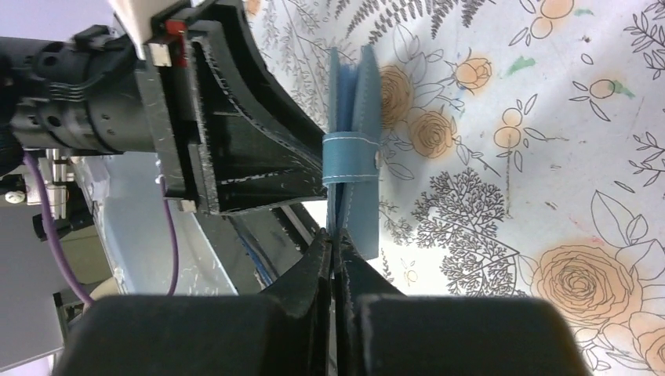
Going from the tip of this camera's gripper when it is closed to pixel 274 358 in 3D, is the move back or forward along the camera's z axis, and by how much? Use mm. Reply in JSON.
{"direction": "back", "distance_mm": 114}

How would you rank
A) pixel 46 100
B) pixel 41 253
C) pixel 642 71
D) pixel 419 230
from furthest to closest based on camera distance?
pixel 41 253 > pixel 419 230 > pixel 46 100 > pixel 642 71

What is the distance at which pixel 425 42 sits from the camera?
0.196m

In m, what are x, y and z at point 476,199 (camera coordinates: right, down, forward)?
(0.077, 0.004, 0.185)

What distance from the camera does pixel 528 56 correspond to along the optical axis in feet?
0.528

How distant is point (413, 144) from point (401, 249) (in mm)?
69

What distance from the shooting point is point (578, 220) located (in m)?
0.154

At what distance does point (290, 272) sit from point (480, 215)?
129 millimetres

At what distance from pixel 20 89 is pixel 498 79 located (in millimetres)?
233

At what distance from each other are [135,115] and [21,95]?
0.052 m

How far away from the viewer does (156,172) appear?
1.672 ft

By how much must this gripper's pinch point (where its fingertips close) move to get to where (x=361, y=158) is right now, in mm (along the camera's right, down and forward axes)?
(13, -33, 4)

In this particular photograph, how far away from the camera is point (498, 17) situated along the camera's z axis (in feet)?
0.551

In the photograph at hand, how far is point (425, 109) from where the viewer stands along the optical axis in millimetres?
200

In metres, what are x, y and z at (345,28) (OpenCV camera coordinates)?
(0.007, -0.113, 0.234)

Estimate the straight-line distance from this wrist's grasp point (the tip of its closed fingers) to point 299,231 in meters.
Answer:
0.153

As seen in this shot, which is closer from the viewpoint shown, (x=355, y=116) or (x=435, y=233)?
(x=355, y=116)

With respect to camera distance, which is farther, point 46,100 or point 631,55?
point 46,100

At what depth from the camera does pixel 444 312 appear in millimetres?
33

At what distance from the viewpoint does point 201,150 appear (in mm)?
166

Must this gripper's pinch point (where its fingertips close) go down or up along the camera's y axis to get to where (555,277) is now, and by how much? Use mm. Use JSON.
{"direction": "down", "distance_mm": 23}

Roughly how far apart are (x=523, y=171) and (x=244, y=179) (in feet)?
0.480

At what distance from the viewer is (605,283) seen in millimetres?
150

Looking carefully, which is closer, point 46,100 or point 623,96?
point 623,96

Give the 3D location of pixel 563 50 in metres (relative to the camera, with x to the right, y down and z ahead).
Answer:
(0.102, -0.064, 0.151)

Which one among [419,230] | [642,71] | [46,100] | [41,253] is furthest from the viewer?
[41,253]

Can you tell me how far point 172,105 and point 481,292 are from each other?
7.38 inches
